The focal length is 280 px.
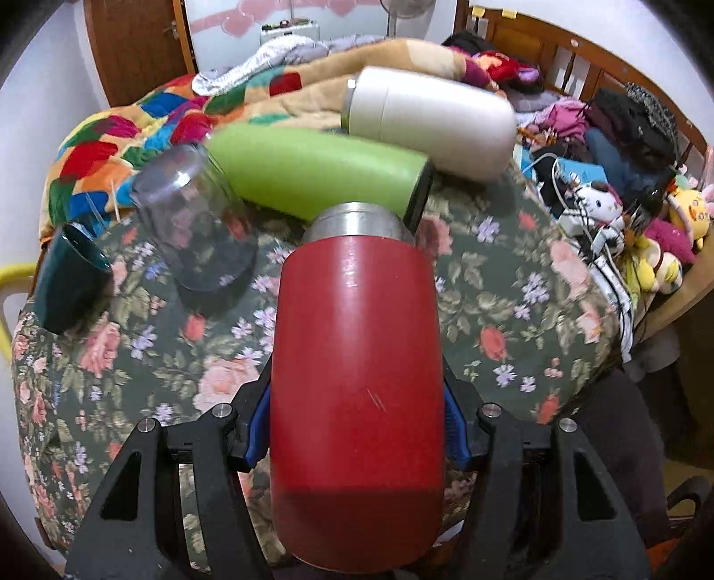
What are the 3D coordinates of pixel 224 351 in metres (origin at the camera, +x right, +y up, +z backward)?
(-0.083, -0.040, -0.153)

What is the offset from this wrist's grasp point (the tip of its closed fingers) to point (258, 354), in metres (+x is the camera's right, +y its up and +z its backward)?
(-0.060, -0.005, -0.023)

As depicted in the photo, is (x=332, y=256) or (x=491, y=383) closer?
(x=332, y=256)

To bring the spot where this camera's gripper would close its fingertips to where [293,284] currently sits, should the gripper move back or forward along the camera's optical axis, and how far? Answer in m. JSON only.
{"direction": "back", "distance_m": 0.043}

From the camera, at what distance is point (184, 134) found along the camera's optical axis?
39.6 centimetres

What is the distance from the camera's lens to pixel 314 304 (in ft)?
0.262

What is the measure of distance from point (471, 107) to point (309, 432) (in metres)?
0.223

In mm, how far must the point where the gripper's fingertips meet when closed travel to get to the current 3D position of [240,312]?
86

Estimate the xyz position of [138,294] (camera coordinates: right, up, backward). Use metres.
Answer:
(-0.181, -0.005, -0.172)

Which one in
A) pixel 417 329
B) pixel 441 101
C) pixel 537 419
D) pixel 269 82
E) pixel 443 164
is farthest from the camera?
pixel 269 82

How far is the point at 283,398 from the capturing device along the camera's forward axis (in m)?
0.074

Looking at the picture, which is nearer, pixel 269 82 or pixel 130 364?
pixel 130 364

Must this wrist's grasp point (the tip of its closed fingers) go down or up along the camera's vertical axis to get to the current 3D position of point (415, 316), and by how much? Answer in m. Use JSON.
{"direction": "up", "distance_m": 0.026}

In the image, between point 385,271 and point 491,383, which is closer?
point 385,271

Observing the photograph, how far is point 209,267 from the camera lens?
0.160 meters

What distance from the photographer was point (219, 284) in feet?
0.569

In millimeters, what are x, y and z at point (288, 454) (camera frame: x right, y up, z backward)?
(-20, -47, -66)

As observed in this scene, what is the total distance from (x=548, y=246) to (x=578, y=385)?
12.0 cm

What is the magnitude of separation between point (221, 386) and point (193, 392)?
0.022 metres

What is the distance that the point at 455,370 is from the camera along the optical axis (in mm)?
150

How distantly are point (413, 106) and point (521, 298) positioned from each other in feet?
0.536

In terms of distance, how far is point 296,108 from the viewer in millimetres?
483

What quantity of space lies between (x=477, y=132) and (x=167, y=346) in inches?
10.68

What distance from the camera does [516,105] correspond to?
2.434 ft

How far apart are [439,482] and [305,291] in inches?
2.87

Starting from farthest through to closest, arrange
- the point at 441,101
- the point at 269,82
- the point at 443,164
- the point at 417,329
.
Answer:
the point at 269,82
the point at 443,164
the point at 441,101
the point at 417,329

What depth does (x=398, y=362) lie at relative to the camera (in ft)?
0.241
